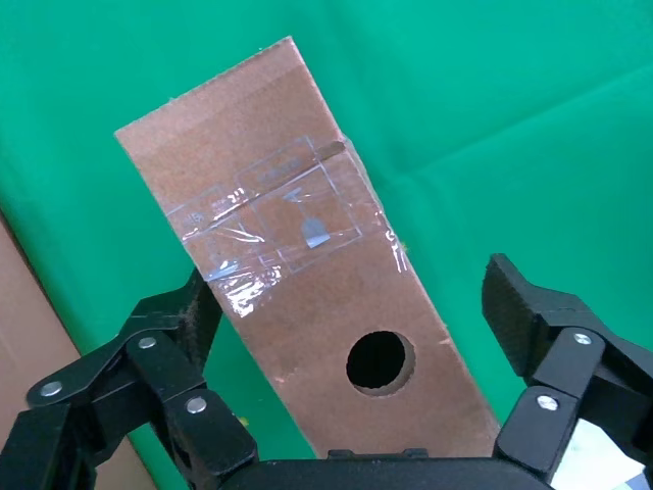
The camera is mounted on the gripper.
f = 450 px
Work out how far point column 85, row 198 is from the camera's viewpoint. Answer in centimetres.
32.0 centimetres
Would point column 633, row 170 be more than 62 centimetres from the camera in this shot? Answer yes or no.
no
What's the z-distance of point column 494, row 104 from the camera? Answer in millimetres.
347 millimetres
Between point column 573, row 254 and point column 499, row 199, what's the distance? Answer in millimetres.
88 millimetres
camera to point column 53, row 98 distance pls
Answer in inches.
12.1 inches
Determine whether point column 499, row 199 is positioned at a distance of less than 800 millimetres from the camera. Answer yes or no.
yes
